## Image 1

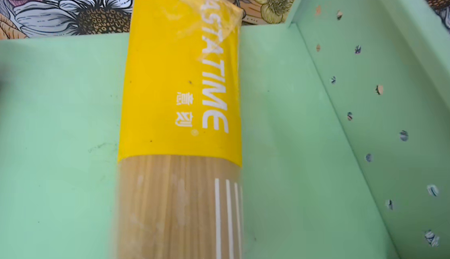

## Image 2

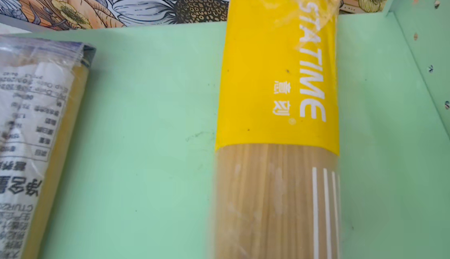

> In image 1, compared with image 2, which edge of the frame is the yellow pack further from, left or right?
Right.
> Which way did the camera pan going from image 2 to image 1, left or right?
Right.
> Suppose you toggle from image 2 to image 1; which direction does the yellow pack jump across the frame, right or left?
Left.
